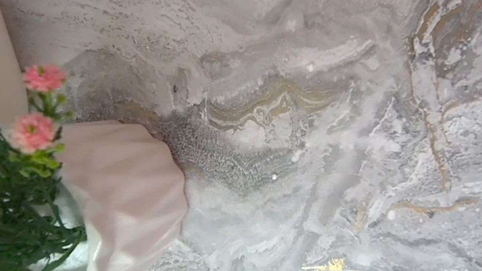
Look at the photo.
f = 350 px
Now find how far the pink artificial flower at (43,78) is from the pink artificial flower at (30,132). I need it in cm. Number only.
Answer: 1.8
